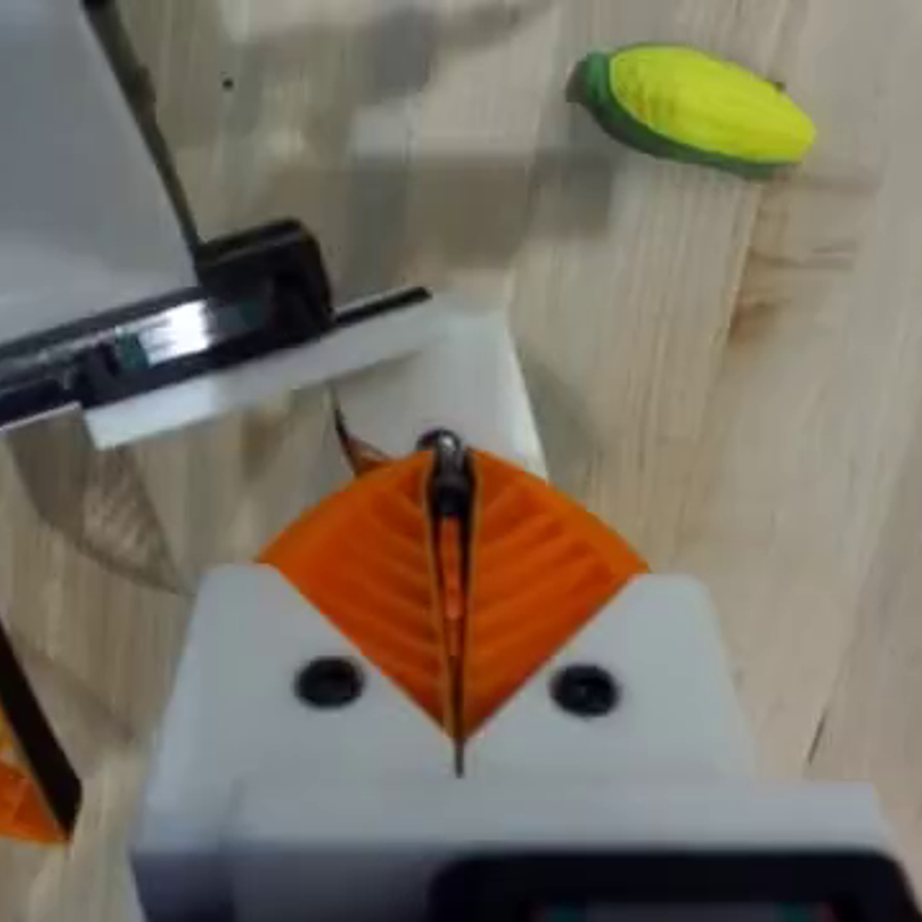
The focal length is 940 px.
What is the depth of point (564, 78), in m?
0.351
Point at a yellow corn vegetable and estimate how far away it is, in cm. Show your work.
Pixel: (692, 108)
Opposite edges: (577, 69), (810, 147)
Apparent size = sqrt((810 - 577)**2 + (147 - 69)**2) = 246 px
Physical size ~ 9.0 cm
Distance = focal length * physical size / apparent size = 940 * 9.0 / 246 = 34.4 cm
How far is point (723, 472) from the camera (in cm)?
39.9
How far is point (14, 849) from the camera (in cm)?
41.7
